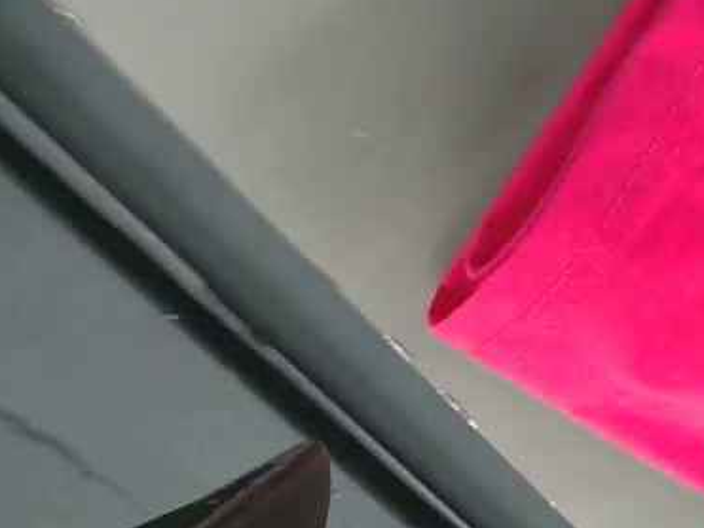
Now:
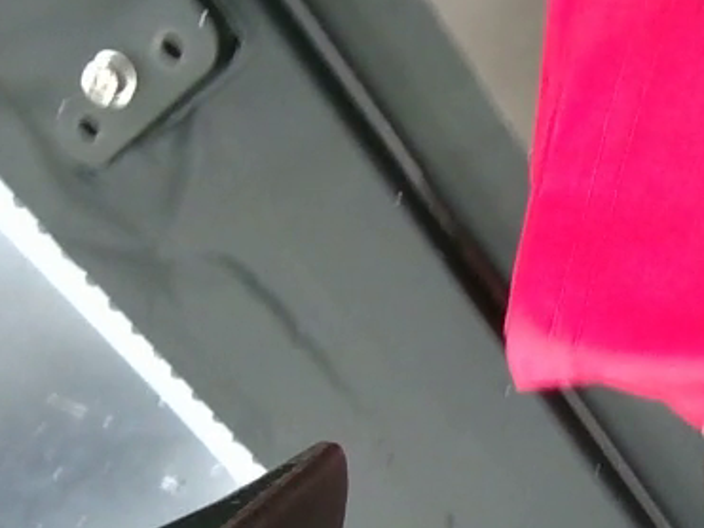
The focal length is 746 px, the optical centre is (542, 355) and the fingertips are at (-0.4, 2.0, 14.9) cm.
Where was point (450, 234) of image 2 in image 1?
[246, 338]
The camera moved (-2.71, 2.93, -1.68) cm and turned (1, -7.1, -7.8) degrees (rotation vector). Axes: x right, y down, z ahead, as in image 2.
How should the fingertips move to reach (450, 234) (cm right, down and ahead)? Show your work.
Match in image 1: (246, 338)
Lens distortion: small
Corrected for the turn = (246, 338) rotated by (-1, 7.1, 7.8) degrees = (352, 319)
Parallax in x = 352 − 450 = -98 px
Pixels from centre = 352 − 542 = -190 px
Depth = (focal length × move right − pixels from centre × move ahead) ÷ parallax = (746 × (-2.71) − (-190) × (-1.68)) ÷ (-98) = (-2021.66 − 319.2) ÷ (-98) = -2340.86 ÷ (-98) = 23.9 cm
Right of the camera = (x − centre x) × depth ÷ focal length = (450 − 542) × 23.9 ÷ 746 = -2.9 cm
Down from the camera = (y − centre y) × depth ÷ focal length = (234 − 355) × 23.9 ÷ 746 = -3.9 cm
From the fingertips = (right, down, depth) − fingertips = (-2.9, -3.9, 23.9) − (-0.4, 2.0, 14.9) = (-2.5, -5.9, 9.0) cm
If I closed now, would that point be between the fingertips? no
